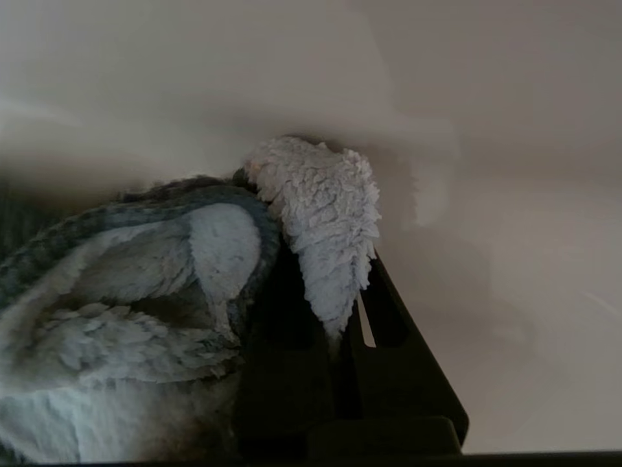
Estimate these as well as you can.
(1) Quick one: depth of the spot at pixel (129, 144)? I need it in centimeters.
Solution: 11.9cm
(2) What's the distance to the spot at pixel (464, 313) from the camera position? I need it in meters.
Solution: 0.128m
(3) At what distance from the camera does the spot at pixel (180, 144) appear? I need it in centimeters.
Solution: 11.9cm
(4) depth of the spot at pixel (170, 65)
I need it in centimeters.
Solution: 10.9cm
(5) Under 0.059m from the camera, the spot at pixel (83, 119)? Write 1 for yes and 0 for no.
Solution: 0
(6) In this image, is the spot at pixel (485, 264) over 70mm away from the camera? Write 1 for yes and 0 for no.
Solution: 1
